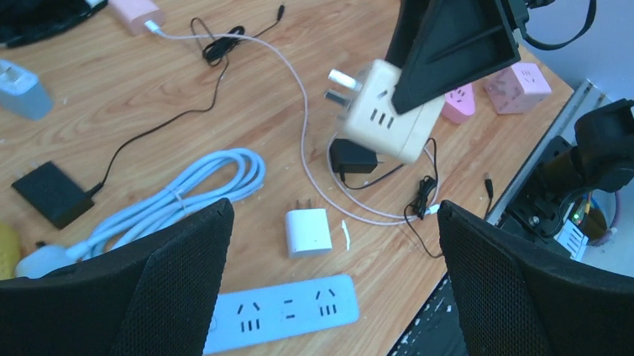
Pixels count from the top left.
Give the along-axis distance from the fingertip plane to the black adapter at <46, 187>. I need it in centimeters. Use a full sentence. The fingertips would draw even with the black adapter at <46, 187> after a forward move of 9.1 centimetres.
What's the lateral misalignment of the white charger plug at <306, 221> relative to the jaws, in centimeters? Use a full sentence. Centering the tool tip on the white charger plug at <306, 221> calls for a sideways translation of 2.9 centimetres left.
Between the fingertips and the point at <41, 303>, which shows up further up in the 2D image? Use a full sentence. The fingertips are further up in the 2D image.
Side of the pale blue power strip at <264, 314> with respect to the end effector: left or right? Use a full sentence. Relative to my fingers, the pale blue power strip at <264, 314> is on my left.
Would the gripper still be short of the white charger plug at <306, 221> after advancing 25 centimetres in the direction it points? nope
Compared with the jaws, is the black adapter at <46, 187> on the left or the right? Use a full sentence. Aligning the TCP with the black adapter at <46, 187> requires a shift to the left.
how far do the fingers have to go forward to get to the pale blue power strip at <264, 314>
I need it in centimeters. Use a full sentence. The axial distance from the jaws to the pale blue power strip at <264, 314> is 1.4 centimetres.
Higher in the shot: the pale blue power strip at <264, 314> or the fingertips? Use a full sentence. The fingertips are higher in the shot.
